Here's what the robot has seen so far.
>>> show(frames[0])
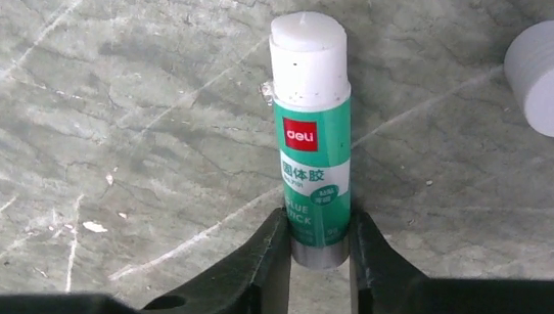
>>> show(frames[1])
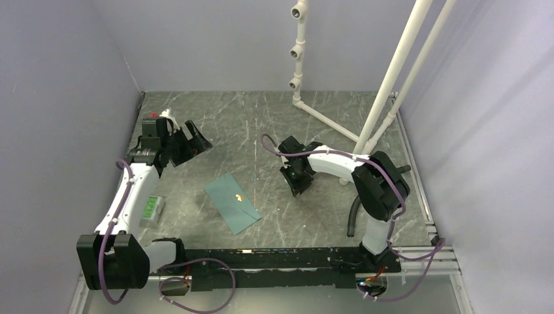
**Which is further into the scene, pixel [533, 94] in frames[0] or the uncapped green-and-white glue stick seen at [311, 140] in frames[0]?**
the uncapped green-and-white glue stick seen at [311, 140] in frames[0]

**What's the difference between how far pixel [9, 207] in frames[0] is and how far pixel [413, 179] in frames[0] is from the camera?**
~4.5 centimeters

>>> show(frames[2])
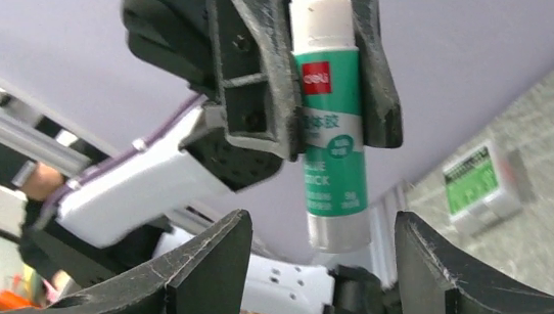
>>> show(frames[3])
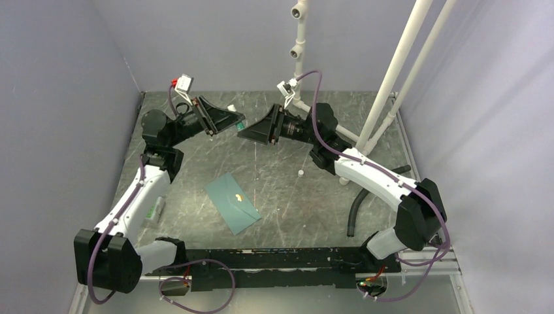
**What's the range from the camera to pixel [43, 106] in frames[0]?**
~14.4 centimeters

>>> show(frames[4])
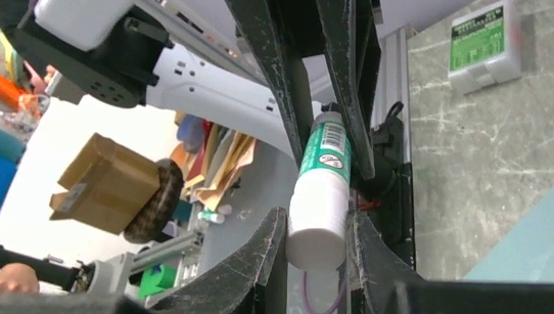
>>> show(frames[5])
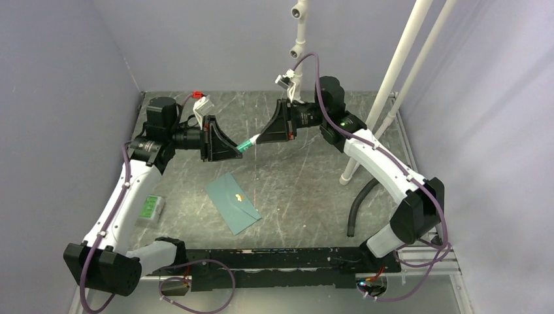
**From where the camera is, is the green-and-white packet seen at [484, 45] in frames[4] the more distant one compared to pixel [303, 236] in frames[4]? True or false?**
true

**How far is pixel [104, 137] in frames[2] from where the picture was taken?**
~81.6 centimeters

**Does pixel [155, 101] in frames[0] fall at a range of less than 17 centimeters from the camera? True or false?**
true

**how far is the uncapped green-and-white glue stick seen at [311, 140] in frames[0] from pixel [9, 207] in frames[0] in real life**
~12.9 centimeters

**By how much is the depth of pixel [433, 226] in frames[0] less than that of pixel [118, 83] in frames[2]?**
60.6 centimeters

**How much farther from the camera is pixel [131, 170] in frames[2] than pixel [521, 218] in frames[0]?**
25.4 centimeters

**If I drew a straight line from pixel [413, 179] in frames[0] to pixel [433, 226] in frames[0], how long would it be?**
~2.3 centimeters

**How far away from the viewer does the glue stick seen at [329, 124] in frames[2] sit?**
~12.4 centimeters

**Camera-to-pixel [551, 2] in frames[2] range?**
~56.8 centimeters

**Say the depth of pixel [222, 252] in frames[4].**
~86.8 centimeters

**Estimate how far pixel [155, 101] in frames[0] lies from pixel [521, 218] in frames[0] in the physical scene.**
~12.1 centimeters

